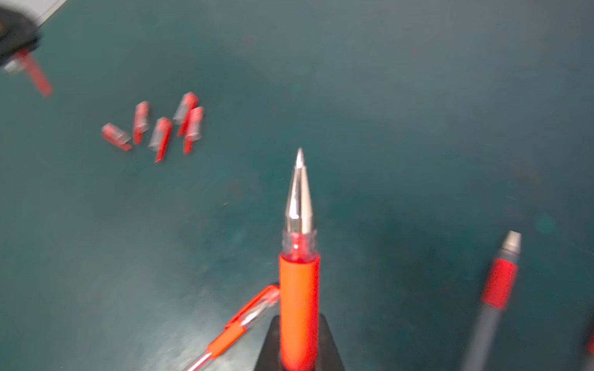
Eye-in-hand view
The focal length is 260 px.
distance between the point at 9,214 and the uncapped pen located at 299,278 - 0.394 metres
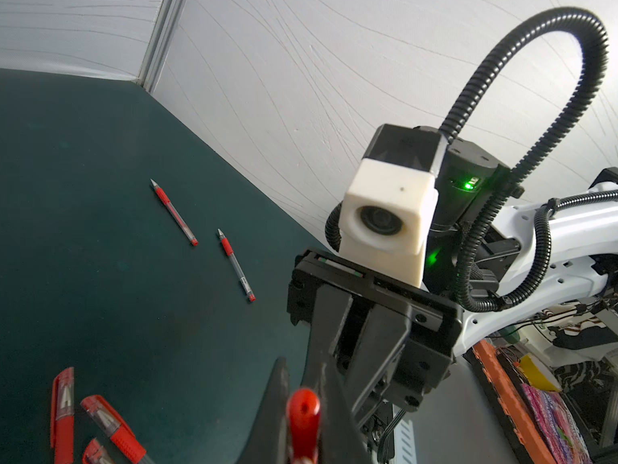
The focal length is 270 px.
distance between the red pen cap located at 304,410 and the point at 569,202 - 0.367 metres
